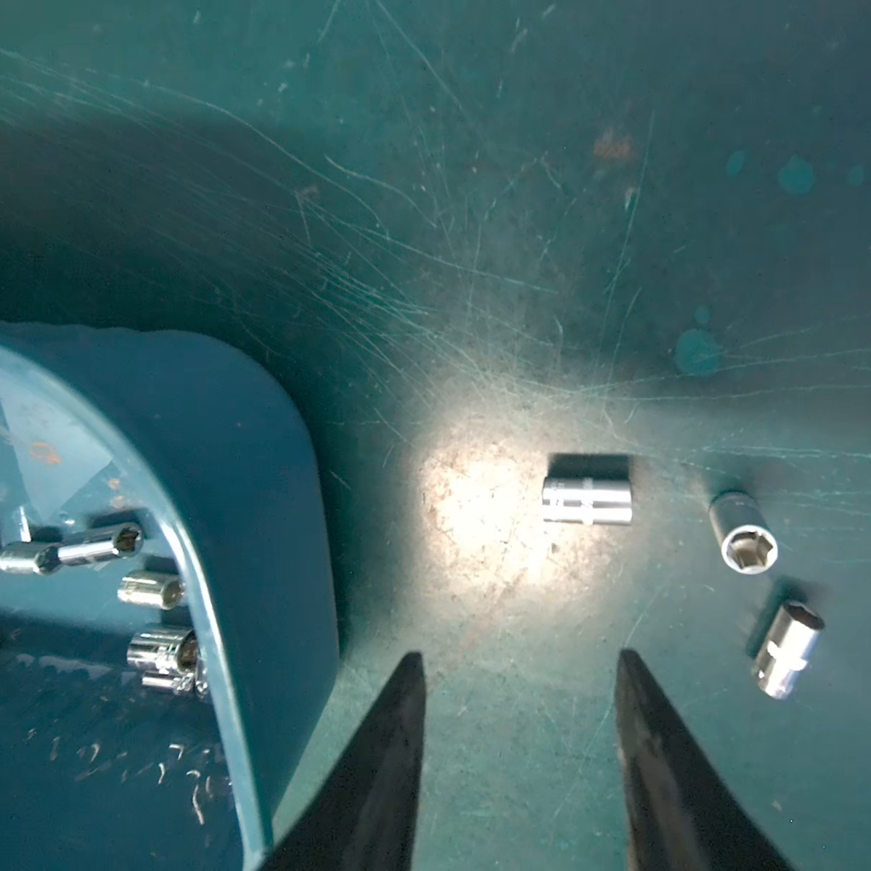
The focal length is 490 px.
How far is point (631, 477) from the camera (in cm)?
14.7
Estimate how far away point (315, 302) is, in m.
0.15
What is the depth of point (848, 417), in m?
0.13
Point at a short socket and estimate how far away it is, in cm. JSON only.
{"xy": [796, 627], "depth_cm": 14.1}
